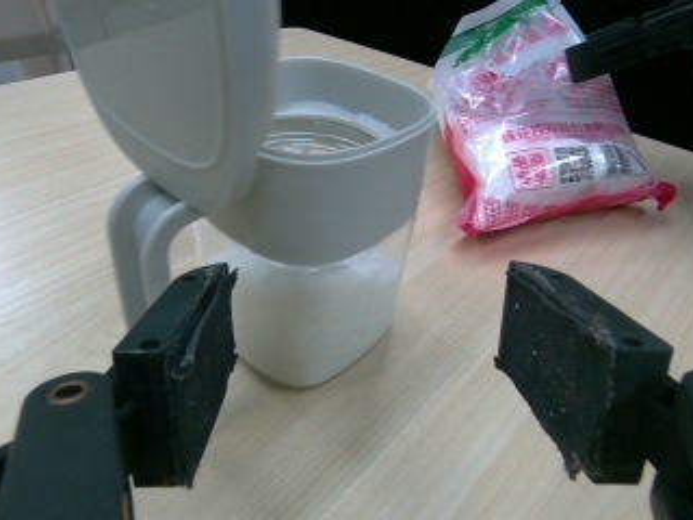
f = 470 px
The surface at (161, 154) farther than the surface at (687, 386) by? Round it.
Approximately 5 centimetres
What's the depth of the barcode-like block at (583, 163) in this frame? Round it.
Approximately 27 centimetres
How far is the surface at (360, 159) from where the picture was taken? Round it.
Approximately 13 centimetres
